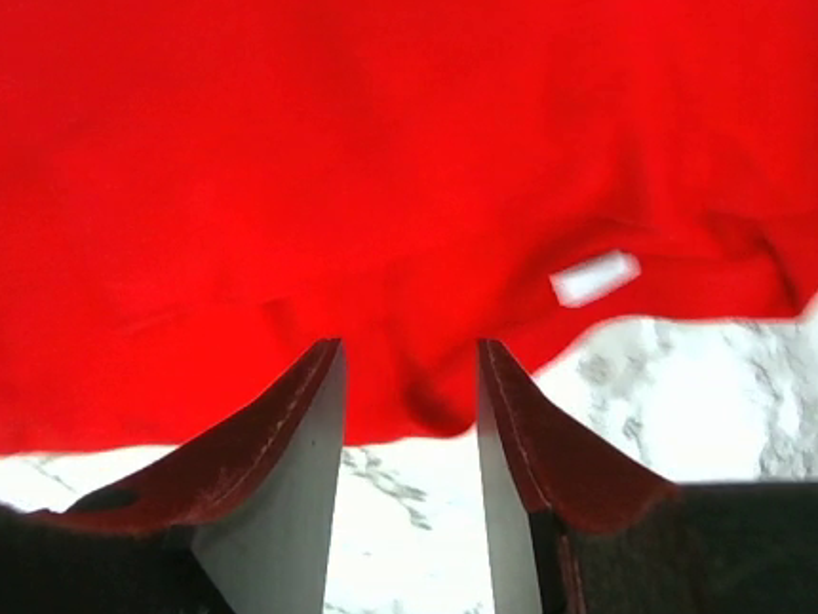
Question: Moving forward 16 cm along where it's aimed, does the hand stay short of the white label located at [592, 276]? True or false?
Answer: False

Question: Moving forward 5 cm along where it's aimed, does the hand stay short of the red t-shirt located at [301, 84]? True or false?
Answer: True

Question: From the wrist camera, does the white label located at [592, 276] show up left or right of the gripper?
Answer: right

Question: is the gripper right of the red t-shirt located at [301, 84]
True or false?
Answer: True

